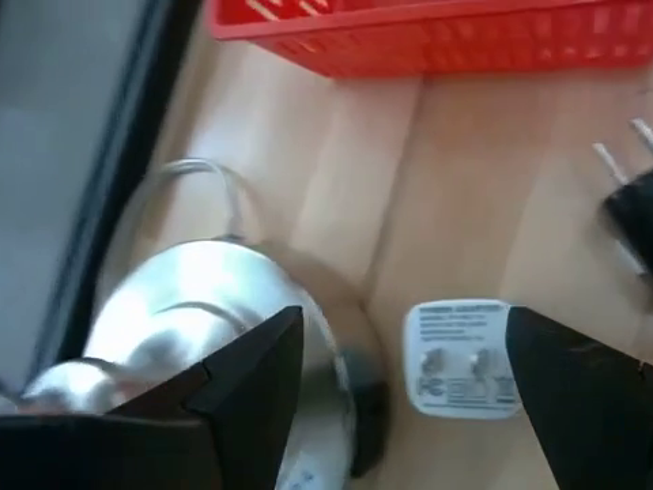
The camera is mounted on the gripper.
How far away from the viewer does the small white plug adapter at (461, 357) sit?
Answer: 123 millimetres
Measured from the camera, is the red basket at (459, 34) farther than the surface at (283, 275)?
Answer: no
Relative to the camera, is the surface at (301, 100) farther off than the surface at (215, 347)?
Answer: yes
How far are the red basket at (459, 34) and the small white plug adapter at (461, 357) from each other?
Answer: 97 millimetres
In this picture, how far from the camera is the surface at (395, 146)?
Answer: 179 millimetres
